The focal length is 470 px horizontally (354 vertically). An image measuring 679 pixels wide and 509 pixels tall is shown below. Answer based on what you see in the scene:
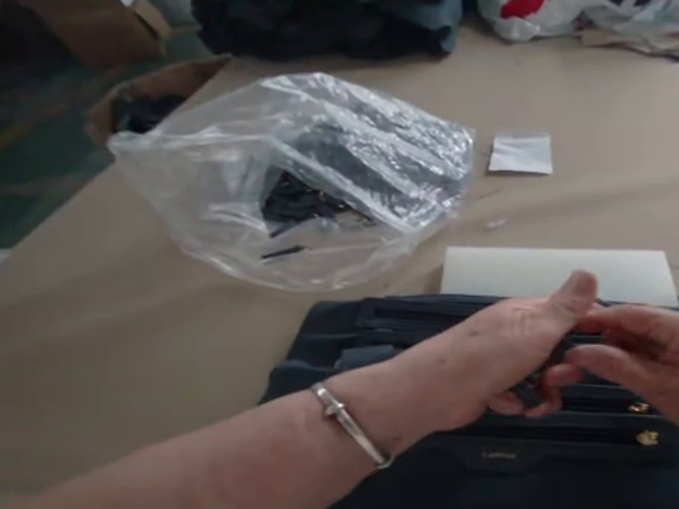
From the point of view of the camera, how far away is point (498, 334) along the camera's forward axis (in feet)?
0.66

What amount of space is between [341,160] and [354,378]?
0.26 m

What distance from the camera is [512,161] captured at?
0.54 meters

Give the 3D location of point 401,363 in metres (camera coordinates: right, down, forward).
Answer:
(0.027, 0.064, 0.204)

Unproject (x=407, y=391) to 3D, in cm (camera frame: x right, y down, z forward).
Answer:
(2.8, 7.6, 19.3)

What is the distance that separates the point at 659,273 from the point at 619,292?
1.84 inches

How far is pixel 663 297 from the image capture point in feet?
1.07

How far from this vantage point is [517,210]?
476mm

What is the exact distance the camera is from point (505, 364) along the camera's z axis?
194 millimetres

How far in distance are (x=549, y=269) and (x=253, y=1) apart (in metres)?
0.73

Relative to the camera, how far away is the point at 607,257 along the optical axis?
0.37m

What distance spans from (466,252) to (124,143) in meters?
0.28

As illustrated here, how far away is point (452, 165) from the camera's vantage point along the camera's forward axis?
0.49 metres

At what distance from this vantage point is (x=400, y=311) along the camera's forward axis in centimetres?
37.5

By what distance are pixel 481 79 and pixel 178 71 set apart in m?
0.86

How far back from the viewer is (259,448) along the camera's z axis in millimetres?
187

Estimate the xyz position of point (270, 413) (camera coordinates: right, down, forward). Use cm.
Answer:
(-2.6, 8.6, 20.2)
